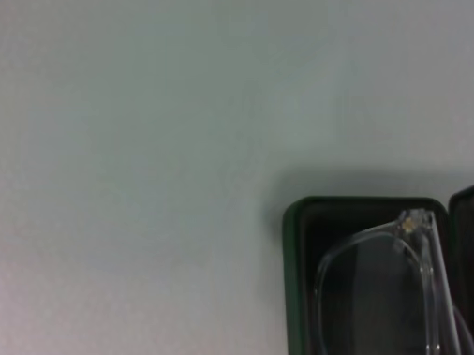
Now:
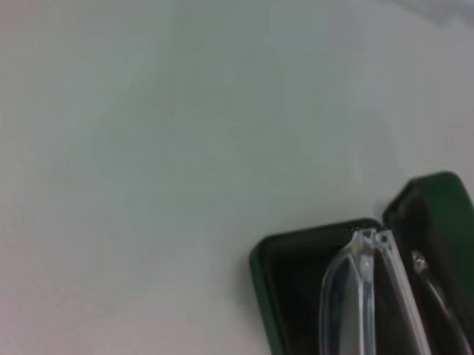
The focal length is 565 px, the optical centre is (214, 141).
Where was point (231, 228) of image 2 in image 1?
[273, 187]
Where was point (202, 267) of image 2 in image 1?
[232, 224]
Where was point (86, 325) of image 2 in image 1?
[93, 261]
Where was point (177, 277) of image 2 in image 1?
[201, 230]
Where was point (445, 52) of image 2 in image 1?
out of view
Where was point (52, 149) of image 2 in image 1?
[91, 57]
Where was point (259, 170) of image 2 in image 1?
[318, 127]
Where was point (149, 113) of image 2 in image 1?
[207, 37]
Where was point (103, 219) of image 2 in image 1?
[132, 148]
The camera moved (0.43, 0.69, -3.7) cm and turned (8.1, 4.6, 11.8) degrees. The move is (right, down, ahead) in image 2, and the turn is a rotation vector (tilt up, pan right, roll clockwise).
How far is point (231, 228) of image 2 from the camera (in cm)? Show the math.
Same point in image 1: (273, 187)
Lens distortion: small
With the camera's turn undone = (273, 187) rotated by (-8.1, -4.6, -11.8) degrees = (245, 259)
Shift in y = 259 − 228 = 31 px
Pixels from centre = 259 − 141 = 118 px
Depth = (focal length × move down − pixels from centre × move ahead) ÷ shift = (565 × 0.69 − 118 × (-3.7)) ÷ 31 = (389.85 − (-436.6)) ÷ 31 = 826.45 ÷ 31 = 26.7 cm
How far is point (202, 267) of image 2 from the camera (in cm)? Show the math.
Same point in image 1: (232, 224)
Lens distortion: small
With the camera's turn undone = (232, 224) rotated by (-8.1, -4.6, -11.8) degrees = (212, 306)
Shift in y = 306 − 267 = 39 px
Pixels from centre = 306 − 141 = 165 px
Depth = (focal length × move down − pixels from centre × move ahead) ÷ shift = (565 × 0.69 − 165 × (-3.7)) ÷ 39 = (389.85 − (-610.5)) ÷ 39 = 1000.35 ÷ 39 = 25.7 cm
